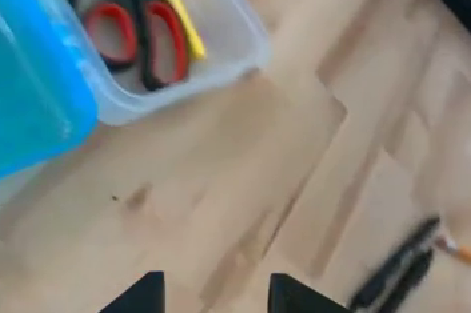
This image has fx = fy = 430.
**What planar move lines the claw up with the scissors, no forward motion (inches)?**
left: 1.5, up: 3.4

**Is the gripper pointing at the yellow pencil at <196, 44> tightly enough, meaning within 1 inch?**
no

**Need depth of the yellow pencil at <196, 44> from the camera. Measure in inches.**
11.2

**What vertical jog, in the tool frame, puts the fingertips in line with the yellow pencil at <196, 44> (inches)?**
up: 2.6

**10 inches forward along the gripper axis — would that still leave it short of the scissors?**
no

